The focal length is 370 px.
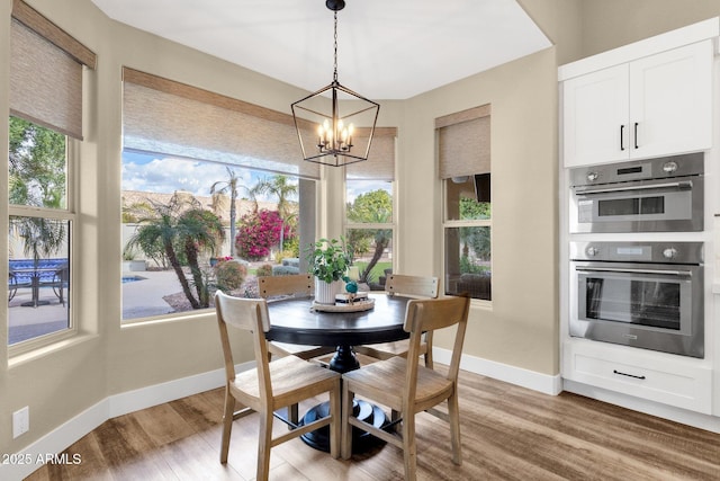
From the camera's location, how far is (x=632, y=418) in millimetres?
2451

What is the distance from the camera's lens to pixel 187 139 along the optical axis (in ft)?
9.28

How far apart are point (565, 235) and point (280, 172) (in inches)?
98.3

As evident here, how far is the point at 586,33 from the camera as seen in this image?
10.3ft

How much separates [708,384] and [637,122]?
1719mm

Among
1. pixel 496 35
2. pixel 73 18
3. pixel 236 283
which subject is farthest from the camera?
pixel 236 283

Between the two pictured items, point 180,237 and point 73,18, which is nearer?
point 73,18

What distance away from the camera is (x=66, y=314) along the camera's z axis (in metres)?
2.26

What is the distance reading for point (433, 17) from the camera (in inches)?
97.3

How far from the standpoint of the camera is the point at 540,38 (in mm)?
2709

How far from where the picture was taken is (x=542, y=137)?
9.45 feet

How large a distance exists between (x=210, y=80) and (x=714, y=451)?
4123mm

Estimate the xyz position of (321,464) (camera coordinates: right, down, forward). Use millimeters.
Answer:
(-204, 1177, 1919)

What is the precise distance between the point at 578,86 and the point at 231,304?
2.87m

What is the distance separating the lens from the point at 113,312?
2.44 meters

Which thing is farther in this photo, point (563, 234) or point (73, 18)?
point (563, 234)

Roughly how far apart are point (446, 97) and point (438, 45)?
2.40ft

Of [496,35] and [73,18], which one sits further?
[496,35]

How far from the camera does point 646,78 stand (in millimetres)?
2451

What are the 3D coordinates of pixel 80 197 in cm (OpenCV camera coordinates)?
(-179, -27, 234)

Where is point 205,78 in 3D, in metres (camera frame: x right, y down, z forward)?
(-1.22, -1.28, 2.88)

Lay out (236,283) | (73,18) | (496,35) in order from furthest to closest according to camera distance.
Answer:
(236,283) > (496,35) > (73,18)

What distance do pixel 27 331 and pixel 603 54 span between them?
4.08 metres
